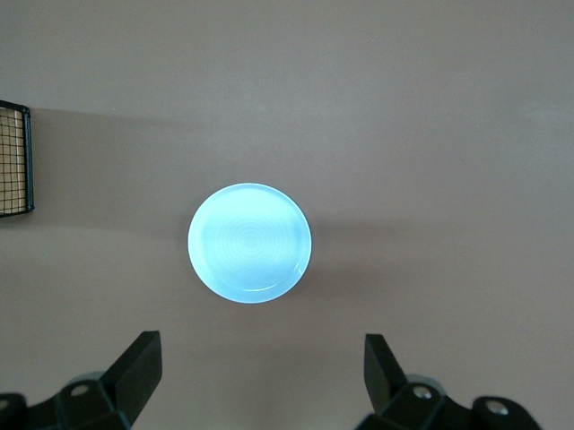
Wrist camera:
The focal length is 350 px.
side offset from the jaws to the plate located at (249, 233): 4.6 cm to the left
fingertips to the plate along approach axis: 37.2 cm
